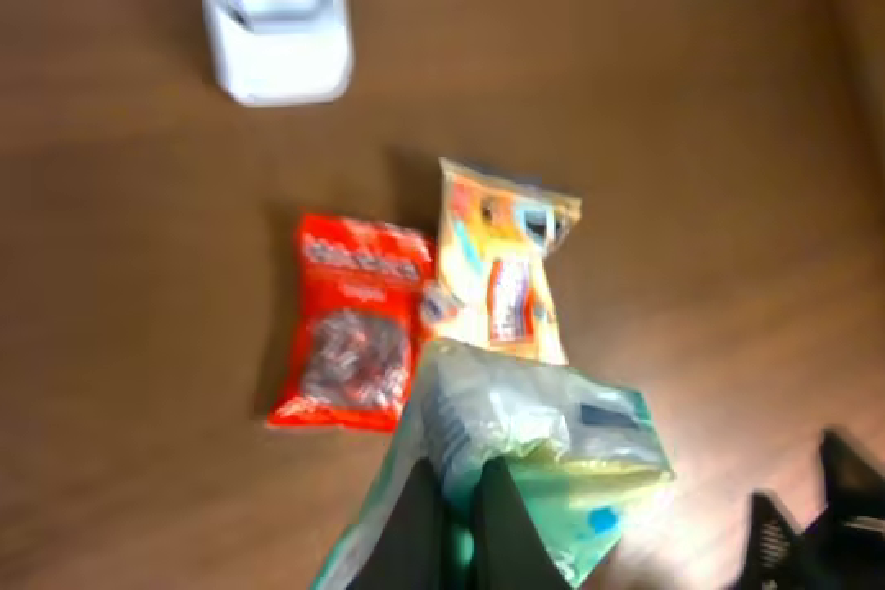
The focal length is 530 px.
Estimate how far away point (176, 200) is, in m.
0.404
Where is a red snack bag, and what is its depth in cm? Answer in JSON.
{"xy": [367, 267], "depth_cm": 42.3}
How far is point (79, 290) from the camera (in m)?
0.372
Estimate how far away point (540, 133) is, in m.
0.550
